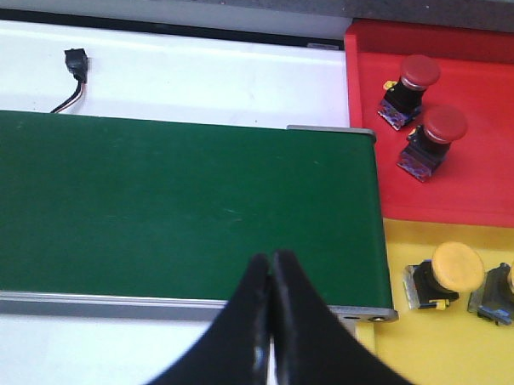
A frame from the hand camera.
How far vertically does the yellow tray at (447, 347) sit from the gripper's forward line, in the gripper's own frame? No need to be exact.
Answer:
down by 18 cm
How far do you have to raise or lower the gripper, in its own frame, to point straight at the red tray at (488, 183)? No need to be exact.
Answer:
down by 9 cm
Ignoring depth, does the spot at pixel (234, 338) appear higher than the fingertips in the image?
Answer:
no
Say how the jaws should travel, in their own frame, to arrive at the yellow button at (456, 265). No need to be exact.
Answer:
right by 13 cm, down by 10 cm, forward by 16 cm
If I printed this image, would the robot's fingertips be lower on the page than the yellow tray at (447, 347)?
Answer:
no
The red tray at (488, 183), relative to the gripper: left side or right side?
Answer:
right
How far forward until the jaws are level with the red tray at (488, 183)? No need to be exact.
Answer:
30 cm
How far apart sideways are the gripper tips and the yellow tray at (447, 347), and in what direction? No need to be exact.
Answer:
right by 14 cm
